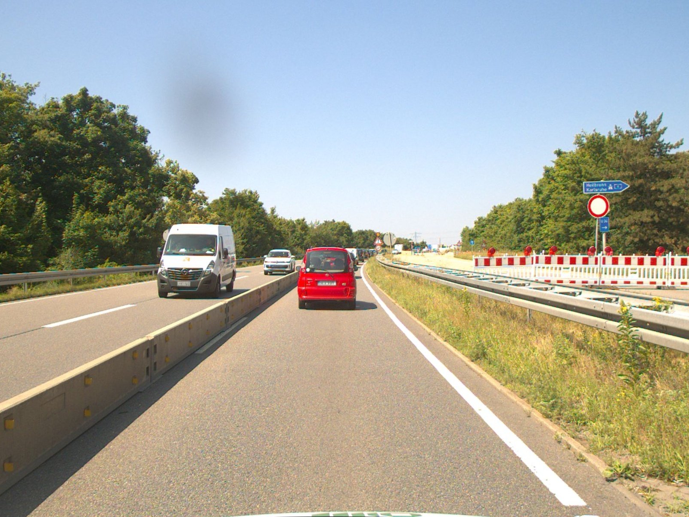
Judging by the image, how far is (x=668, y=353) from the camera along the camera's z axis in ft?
24.2

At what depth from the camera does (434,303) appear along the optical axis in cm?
1626

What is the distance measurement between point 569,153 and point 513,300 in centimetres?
5738

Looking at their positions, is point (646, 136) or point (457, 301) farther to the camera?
point (646, 136)

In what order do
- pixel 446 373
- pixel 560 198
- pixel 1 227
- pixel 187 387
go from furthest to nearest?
pixel 560 198 → pixel 1 227 → pixel 446 373 → pixel 187 387

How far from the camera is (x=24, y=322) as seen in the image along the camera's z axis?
49.4ft

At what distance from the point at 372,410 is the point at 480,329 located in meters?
5.45

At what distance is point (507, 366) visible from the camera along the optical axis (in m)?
8.58

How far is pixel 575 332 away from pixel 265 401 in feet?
14.9

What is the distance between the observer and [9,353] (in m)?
10.4

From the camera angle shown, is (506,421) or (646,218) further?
(646,218)

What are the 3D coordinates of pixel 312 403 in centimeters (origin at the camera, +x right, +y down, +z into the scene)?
(-33, 142, 717)

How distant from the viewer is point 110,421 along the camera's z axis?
246 inches

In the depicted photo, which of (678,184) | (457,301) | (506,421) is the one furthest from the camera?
(678,184)

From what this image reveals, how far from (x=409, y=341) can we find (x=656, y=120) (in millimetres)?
51135

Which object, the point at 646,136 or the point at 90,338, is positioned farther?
the point at 646,136

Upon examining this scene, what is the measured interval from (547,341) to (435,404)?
2991 millimetres

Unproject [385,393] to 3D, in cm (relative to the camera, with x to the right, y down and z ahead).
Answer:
(45, 142, 770)

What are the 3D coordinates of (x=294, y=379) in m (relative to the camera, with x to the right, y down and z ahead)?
(-0.62, 1.43, 8.57)

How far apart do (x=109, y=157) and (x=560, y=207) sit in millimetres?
38572

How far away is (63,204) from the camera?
45398 millimetres

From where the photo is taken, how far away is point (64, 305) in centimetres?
1976

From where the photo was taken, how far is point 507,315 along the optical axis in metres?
12.5
